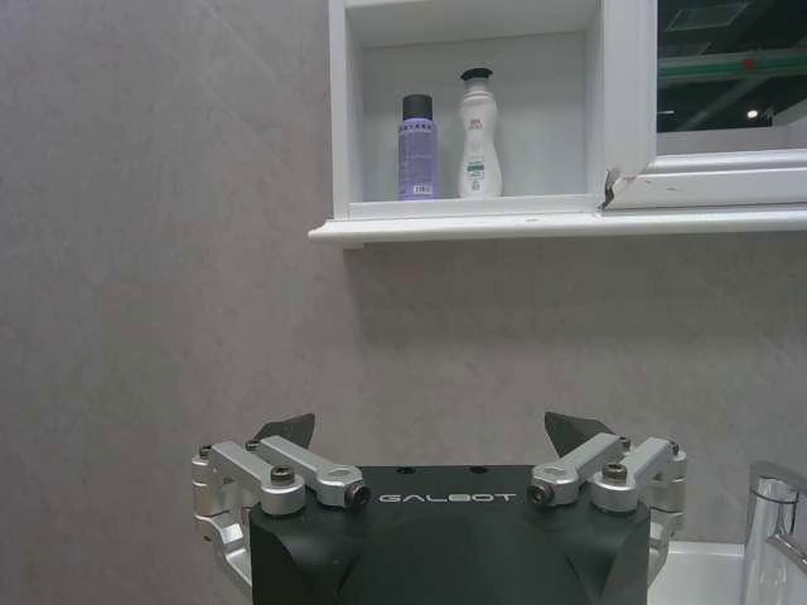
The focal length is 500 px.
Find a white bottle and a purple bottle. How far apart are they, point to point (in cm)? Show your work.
White bottle: pixel (481, 173), depth ≈ 54.6 cm
Purple bottle: pixel (416, 131), depth ≈ 55.4 cm
Offset in the image plane ≈ 8.6 cm
Depth offset = 55.4 − 54.6 = 0.8 cm
Total distance = √(offset in the image plane² + depth offset²) = √(8.6² + 0.8²) = 8.6 cm
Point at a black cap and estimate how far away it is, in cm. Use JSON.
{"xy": [416, 103], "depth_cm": 55.8}
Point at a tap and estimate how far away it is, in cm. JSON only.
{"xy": [774, 561], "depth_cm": 50.9}
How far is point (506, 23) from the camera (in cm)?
57.8
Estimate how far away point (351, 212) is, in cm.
55.6
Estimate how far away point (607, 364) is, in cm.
59.9
